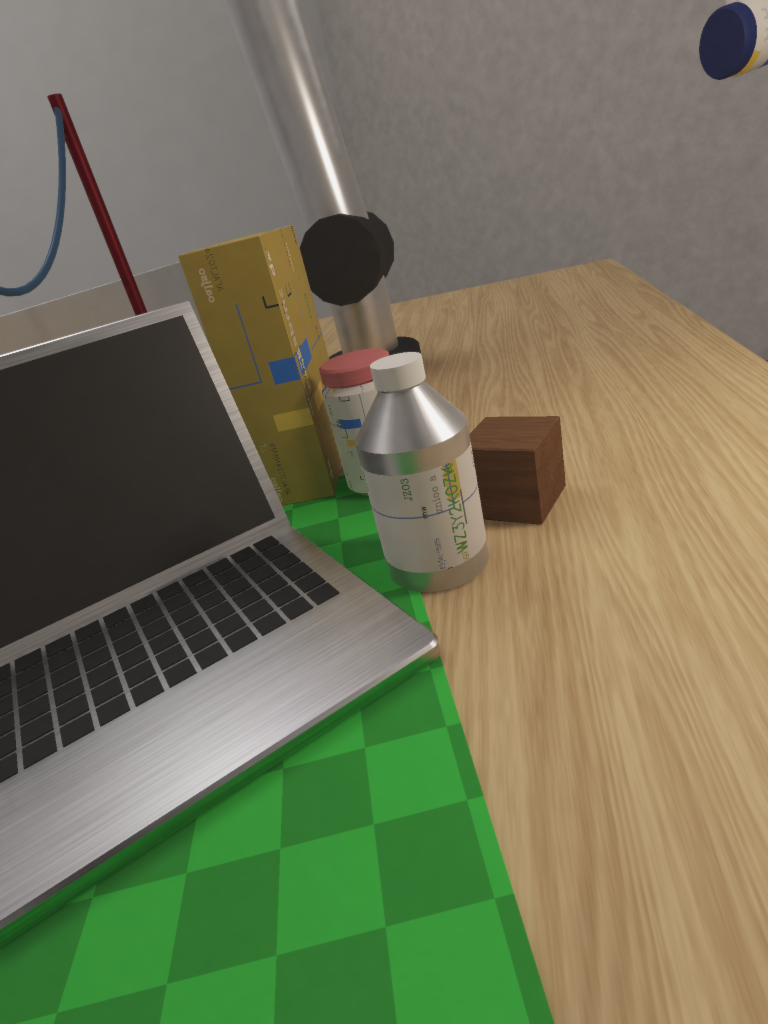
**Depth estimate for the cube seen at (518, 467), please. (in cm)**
40.1

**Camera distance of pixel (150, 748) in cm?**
29.2

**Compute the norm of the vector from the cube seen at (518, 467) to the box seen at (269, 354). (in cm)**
21.5

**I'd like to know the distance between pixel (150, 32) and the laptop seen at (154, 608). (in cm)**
392.3

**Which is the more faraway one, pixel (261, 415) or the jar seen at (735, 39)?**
jar seen at (735, 39)

